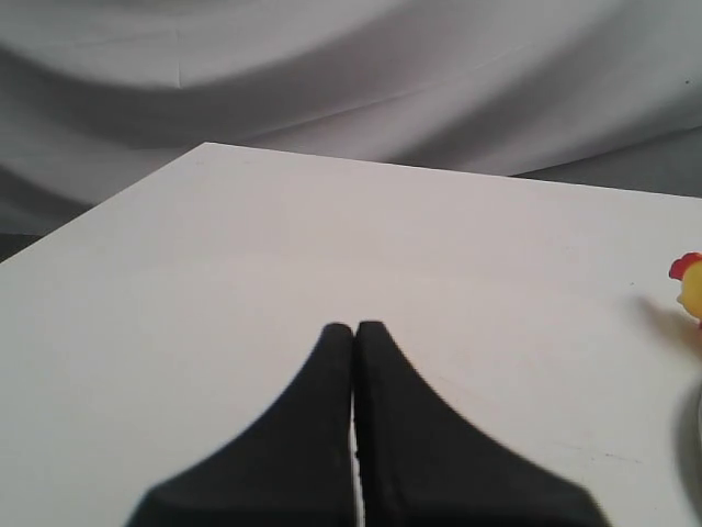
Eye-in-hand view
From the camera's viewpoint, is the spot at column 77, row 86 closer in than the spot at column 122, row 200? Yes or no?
no

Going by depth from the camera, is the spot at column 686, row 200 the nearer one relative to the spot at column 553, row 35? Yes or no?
yes

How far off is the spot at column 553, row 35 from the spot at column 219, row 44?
Best guess: 21.2 inches.

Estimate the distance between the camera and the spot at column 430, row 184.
It's roughly 26.7 inches from the lens.

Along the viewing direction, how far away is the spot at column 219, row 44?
Around 36.7 inches.

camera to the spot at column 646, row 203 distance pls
The camera is 24.6 inches from the spot at column 646, row 203.

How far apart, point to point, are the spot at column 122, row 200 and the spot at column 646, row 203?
It's about 23.7 inches.

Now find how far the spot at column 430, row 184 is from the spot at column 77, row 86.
The distance is about 28.6 inches.

